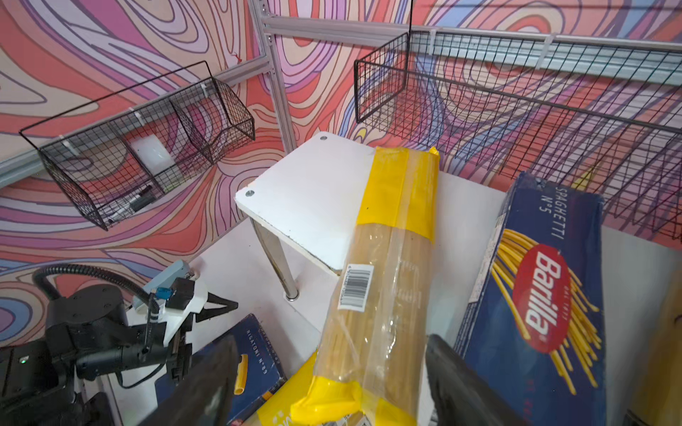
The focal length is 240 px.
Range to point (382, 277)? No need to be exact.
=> 8 inches
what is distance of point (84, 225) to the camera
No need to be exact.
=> 22 inches
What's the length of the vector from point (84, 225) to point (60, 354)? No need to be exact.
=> 15 inches
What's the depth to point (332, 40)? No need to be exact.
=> 21 inches
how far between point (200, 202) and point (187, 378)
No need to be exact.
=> 29 inches
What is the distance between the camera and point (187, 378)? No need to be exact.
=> 3 inches
